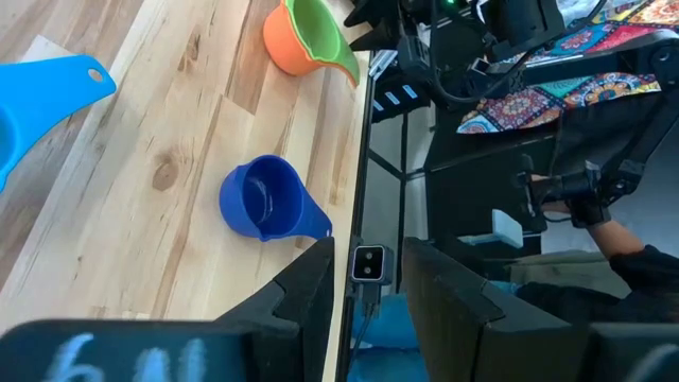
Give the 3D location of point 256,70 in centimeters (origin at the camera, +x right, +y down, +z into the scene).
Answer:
(-9.6, -13.8, 38.5)

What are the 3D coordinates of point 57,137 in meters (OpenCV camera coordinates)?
(-0.195, -0.039, 0.234)

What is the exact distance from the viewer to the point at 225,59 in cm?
35.4

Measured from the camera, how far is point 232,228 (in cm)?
32.3

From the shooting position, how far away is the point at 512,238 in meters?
1.31

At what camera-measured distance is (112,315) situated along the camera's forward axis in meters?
0.24

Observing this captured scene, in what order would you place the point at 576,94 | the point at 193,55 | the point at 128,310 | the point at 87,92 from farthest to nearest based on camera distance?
the point at 576,94 → the point at 193,55 → the point at 128,310 → the point at 87,92

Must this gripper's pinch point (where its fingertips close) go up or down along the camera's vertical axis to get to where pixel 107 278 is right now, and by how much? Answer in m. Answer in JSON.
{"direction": "down", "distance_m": 0.041}

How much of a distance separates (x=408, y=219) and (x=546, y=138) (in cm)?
98.5

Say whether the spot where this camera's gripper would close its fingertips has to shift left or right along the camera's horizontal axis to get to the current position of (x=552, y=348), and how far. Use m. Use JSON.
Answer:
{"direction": "right", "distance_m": 0.017}

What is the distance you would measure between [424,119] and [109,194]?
2.86 meters

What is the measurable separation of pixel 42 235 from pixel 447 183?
2.43 meters

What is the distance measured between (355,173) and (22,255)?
0.37 m

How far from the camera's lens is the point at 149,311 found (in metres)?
0.26

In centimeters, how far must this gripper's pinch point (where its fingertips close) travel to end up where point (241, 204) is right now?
20.0

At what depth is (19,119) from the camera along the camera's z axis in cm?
19.4

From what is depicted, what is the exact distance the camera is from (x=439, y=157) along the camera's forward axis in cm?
261.4

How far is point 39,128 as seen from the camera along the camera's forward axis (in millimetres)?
201

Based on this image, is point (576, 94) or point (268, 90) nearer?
point (268, 90)

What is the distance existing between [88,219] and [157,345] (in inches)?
10.21

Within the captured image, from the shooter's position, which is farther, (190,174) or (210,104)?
(210,104)

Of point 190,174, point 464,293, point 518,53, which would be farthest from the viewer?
point 518,53

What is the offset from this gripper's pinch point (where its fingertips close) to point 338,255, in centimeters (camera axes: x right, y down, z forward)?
(-1.4, 6.0, 33.3)

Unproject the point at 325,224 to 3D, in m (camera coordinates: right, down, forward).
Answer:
(-0.018, 0.033, 0.374)

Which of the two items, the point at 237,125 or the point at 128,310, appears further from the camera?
the point at 237,125

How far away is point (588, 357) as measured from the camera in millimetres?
38

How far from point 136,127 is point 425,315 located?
27.9 cm
